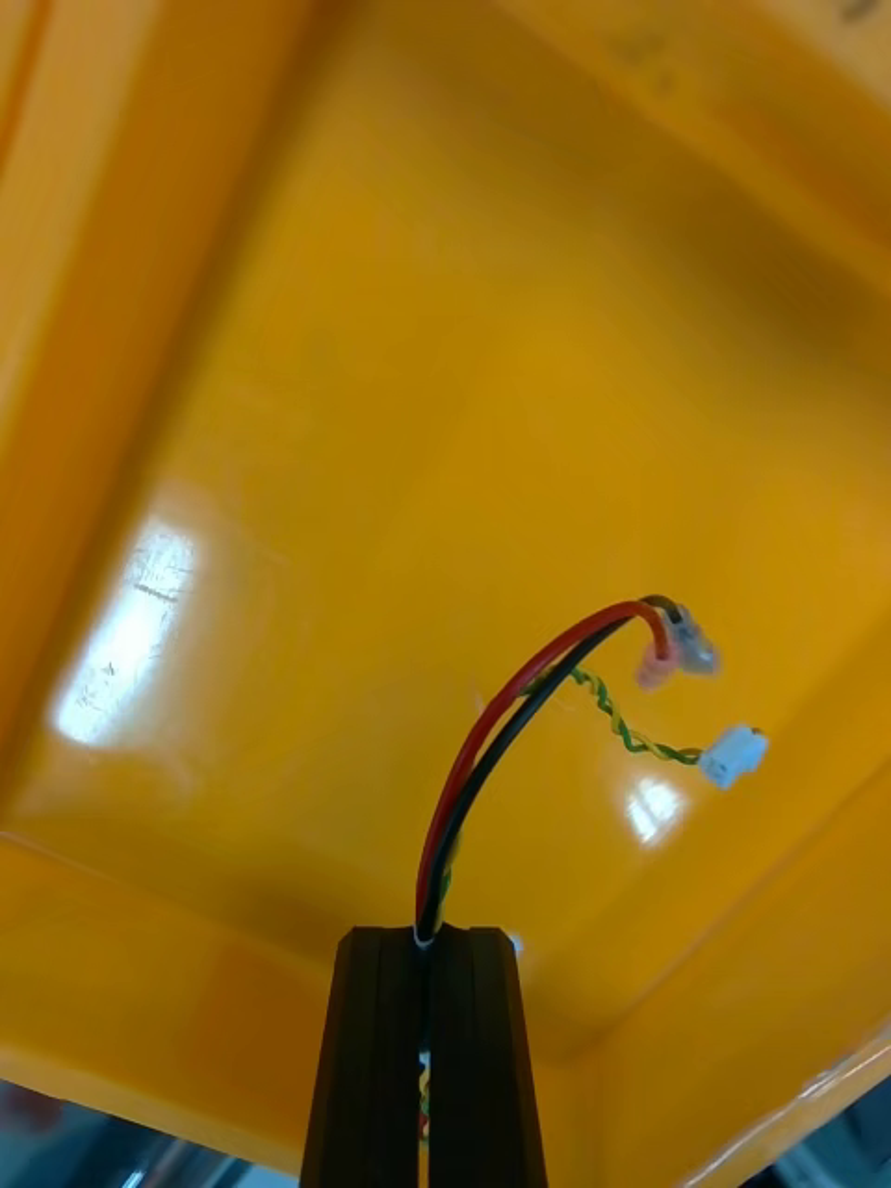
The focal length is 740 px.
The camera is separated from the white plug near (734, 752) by 249 millimetres.
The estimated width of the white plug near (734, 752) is 23 millimetres.
